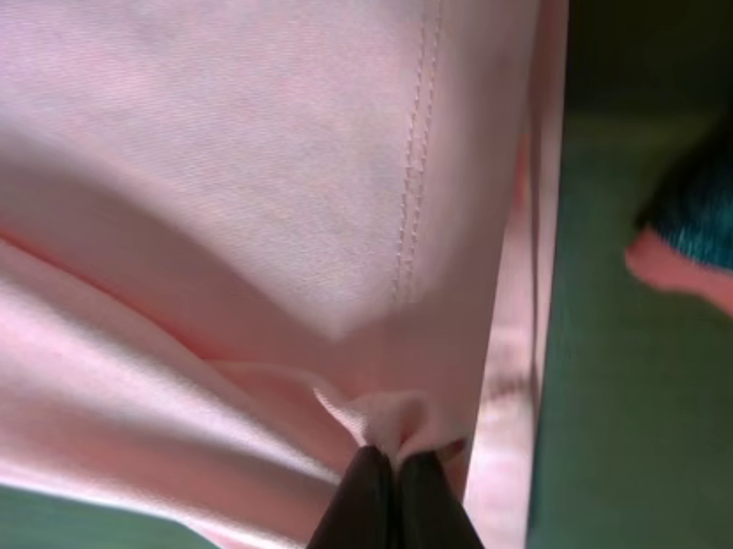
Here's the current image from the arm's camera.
How far away from the viewer does point <696, 9> sit?
A) 4 inches B) 7 inches C) 22 inches D) 12 inches
A
Is point <422, 490> nearer the camera than point <607, 71> is?
A) Yes B) No
A
Point <143, 271>: less than 10 inches from camera?
A) No B) Yes
B
what depth is point <499, 76> at
A) 4 inches B) 44 inches C) 9 inches D) 20 inches
A
What's the length of the vector from point <411, 43> to point <696, 9>?
A) 4 inches B) 2 inches C) 20 inches D) 9 inches
B
